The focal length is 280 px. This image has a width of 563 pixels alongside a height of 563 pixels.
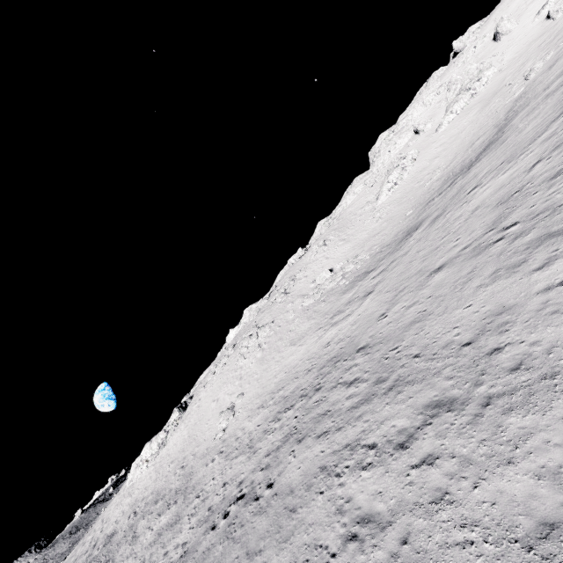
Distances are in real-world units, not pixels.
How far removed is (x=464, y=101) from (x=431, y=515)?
190ft

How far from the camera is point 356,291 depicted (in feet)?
94.2

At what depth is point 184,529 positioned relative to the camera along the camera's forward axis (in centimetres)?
1920

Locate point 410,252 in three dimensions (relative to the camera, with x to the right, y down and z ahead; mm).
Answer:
(10844, -2406, 23688)

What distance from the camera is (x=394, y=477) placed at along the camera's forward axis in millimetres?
8344

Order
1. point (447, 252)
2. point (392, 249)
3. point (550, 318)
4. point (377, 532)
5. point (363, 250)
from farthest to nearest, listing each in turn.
point (363, 250) > point (392, 249) > point (447, 252) > point (550, 318) > point (377, 532)

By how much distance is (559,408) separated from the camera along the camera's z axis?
644 centimetres

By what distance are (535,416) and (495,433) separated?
97 centimetres

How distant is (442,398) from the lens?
925 centimetres

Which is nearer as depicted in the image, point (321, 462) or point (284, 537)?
point (284, 537)

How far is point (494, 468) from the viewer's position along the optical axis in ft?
21.3

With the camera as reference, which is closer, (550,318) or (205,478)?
(550,318)

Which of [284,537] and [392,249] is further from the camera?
[392,249]

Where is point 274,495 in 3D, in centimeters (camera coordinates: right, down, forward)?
(-34, 969, 1273)

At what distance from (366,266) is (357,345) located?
16.9 metres

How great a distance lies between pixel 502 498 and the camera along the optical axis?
5.93m

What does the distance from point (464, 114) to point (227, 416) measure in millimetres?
55121

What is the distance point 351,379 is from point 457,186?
23.2 meters

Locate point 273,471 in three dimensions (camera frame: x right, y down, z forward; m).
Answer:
(-0.43, 9.86, 14.58)

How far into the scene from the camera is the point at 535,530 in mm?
5180

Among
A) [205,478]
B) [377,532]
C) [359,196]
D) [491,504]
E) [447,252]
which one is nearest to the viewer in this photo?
[491,504]

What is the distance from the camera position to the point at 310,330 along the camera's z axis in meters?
31.0

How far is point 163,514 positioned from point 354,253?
117 feet
